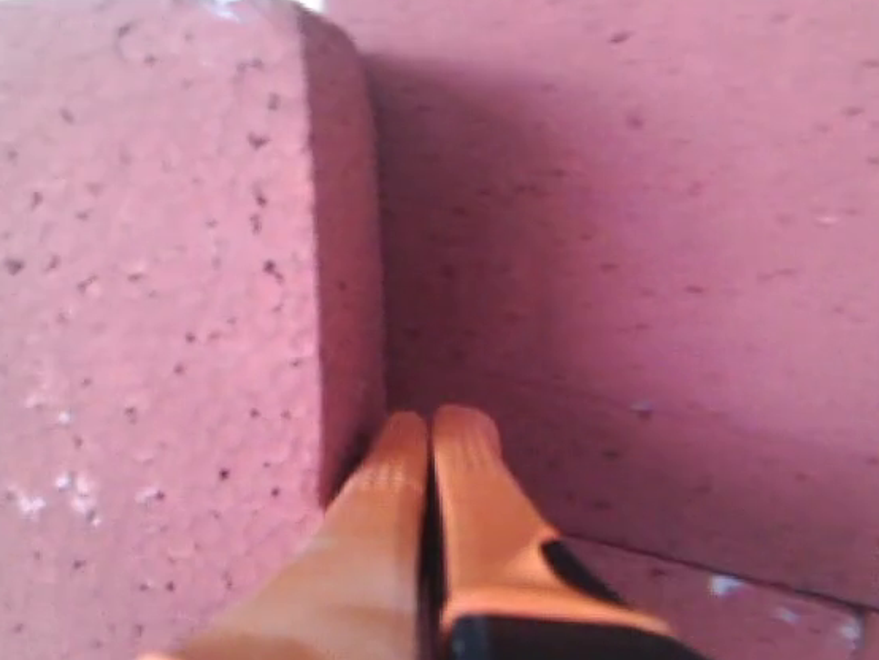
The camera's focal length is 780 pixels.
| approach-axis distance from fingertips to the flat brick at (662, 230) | 2.9 centimeters. |
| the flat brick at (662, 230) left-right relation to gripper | Right. |
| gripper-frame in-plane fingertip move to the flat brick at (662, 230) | 4.1 centimeters to the right, then 2.8 centimeters up. |
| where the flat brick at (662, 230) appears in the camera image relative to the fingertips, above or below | Above. |
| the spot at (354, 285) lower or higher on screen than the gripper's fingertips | Higher. |
